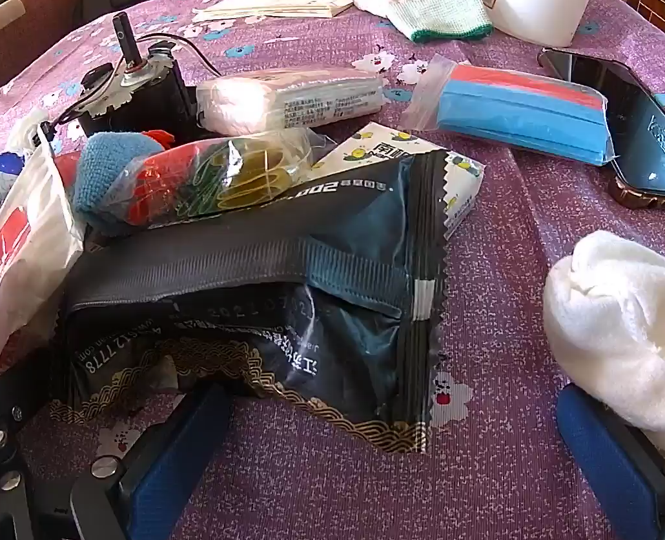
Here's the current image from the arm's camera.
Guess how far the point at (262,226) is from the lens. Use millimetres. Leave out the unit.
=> 89
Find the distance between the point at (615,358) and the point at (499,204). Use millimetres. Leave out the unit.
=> 93
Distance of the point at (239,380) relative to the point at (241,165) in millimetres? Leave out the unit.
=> 61
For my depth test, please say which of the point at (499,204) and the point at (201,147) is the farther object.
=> point at (499,204)
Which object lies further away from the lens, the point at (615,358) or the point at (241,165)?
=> point at (241,165)
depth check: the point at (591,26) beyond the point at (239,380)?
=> Yes
